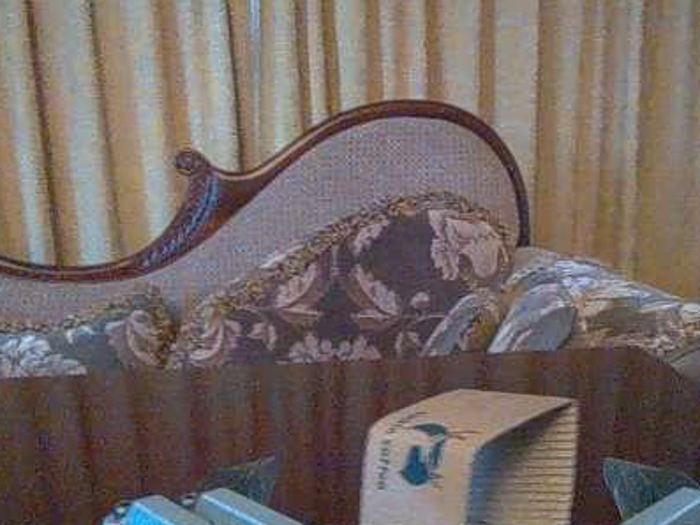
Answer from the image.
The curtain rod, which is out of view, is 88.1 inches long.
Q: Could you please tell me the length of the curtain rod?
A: The curtain rod is 88.1 inches long.
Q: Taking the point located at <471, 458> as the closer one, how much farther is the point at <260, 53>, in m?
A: 1.89
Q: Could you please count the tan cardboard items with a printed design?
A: There is one.
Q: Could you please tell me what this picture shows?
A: A tan cardboard piece with a dark printed design is on a dark brown surface, with a wood-trimmed sofa and curtains behind it.
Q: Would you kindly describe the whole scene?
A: A dark, shiny brown surface is in the foreground, with a tan cardboard piece on it and parts of a gripper at the bottom edge. Behind it is a sofa with a curved, carved wooden frame and floral cushions. Yellowish curtains hang across the background.
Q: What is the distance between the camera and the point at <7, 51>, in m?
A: 2.07
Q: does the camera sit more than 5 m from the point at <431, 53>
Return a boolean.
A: false
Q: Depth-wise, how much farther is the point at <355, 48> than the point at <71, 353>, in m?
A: 0.74
